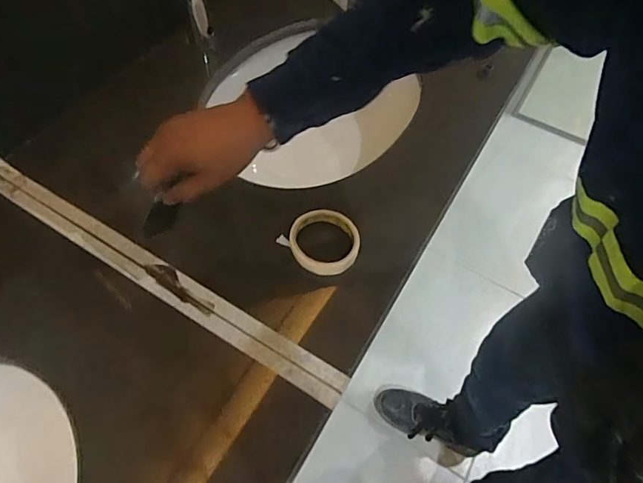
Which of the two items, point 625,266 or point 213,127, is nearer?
point 625,266

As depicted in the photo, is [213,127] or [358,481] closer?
[213,127]

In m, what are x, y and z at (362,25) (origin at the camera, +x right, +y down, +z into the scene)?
(0.038, -0.196, 0.385)

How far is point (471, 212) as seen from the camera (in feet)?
4.912

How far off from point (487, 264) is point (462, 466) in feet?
2.072

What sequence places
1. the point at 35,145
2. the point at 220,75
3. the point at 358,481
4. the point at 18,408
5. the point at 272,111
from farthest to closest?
the point at 358,481 > the point at 220,75 > the point at 35,145 > the point at 18,408 > the point at 272,111

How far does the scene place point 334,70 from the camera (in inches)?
15.35

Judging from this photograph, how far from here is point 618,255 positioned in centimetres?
31.1

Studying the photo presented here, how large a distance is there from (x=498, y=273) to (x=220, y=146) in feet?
4.108

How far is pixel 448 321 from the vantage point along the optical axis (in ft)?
4.529

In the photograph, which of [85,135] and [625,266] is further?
[85,135]

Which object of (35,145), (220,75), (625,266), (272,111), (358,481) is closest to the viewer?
(625,266)

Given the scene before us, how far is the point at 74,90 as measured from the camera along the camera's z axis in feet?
2.174

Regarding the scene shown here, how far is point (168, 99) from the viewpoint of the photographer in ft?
2.553

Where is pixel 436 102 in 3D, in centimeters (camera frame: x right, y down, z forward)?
(21.4, -25.7, 78.8)

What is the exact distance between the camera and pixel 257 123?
413 millimetres

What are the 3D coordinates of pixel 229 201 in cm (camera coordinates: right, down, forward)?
(-12.7, -5.5, 58.5)

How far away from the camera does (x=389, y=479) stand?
1140 millimetres

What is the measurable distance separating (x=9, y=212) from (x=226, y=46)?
1.529 ft

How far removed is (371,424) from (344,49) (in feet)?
3.514

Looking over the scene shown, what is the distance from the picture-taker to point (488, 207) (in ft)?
4.901

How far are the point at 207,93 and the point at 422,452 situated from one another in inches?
41.94

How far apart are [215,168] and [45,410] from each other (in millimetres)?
435
